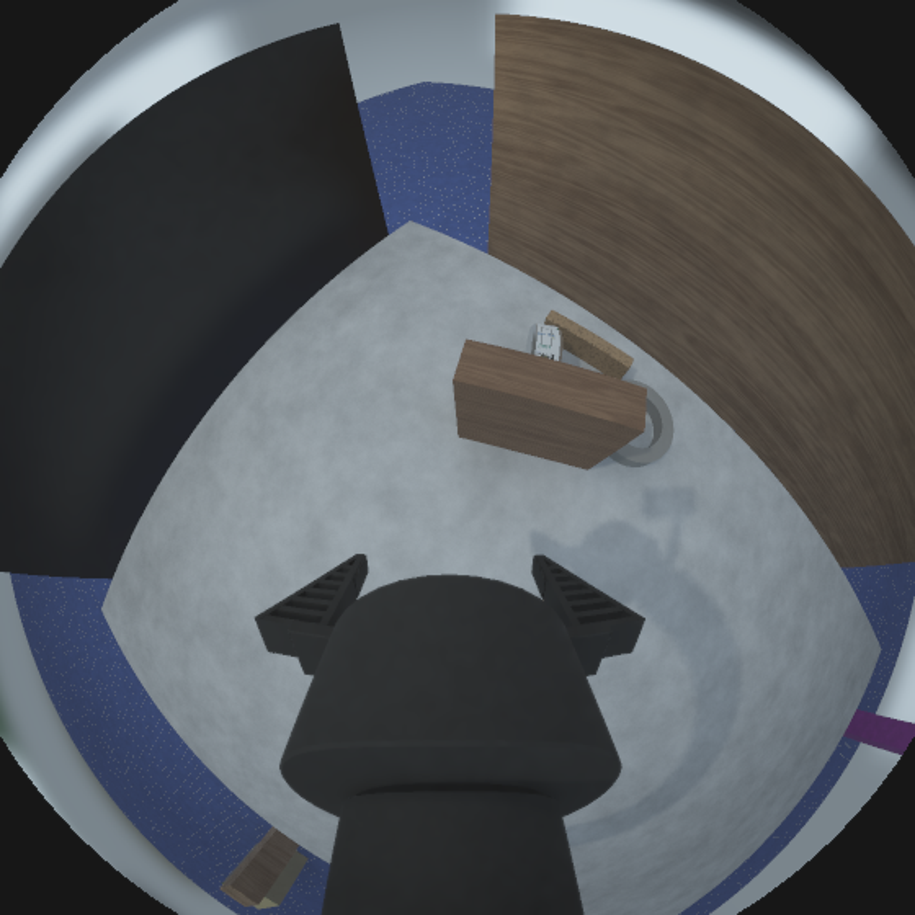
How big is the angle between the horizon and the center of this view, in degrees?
about 75 deg
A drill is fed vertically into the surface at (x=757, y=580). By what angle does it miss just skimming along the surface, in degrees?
about 90 deg
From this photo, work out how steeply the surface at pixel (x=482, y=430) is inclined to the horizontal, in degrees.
about 90 deg
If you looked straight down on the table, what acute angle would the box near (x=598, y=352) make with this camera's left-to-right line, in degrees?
about 34 deg
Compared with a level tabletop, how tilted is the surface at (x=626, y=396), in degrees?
about 0 deg
